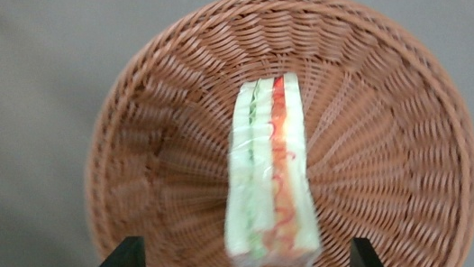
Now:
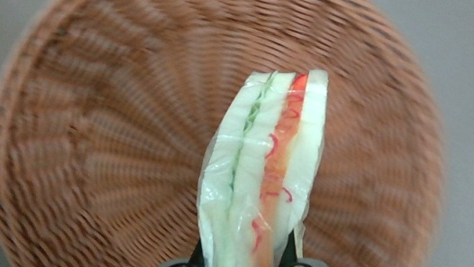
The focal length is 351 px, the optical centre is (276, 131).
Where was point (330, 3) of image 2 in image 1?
[361, 29]
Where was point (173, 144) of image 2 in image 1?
hidden
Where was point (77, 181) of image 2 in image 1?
[156, 214]
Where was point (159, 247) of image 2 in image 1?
hidden
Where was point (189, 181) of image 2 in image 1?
hidden
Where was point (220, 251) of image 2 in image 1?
moved
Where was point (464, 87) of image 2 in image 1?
out of view
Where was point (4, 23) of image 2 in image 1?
[73, 86]
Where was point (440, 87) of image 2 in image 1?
[456, 83]
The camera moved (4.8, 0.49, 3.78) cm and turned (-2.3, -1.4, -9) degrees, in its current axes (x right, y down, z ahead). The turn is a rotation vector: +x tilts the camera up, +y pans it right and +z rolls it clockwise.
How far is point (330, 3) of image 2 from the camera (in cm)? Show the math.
Match in image 1: (361, 29)
Lens distortion: small
Without the rotation = (361, 29) rotated by (2.3, 1.4, 9) degrees = (388, 28)
Disparity in x = 388 − 330 = 58 px
Pixels from centre = 388 − 276 = 112 px
Depth = (focal length × move right − pixels from centre × move ahead) ÷ disparity = (351 × 4.8 − 112 × 3.78) ÷ 58 = (1684.8 − 423.36) ÷ 58 = 1261.44 ÷ 58 = 21.7 cm
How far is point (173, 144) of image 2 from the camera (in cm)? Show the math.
Match in image 1: hidden, so can't triangulate
Depth by eye ≈ 26.8 cm
